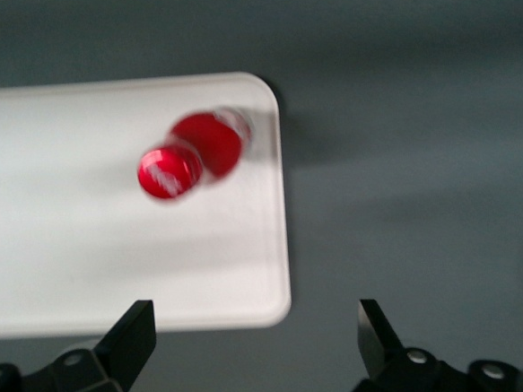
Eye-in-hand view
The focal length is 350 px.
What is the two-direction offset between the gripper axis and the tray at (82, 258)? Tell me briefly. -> You'd move 0.200 m to the left and 0.051 m down.
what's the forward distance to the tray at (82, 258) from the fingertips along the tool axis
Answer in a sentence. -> The forward offset of the tray at (82, 258) from the gripper's fingertips along the tool axis is 0.212 m.
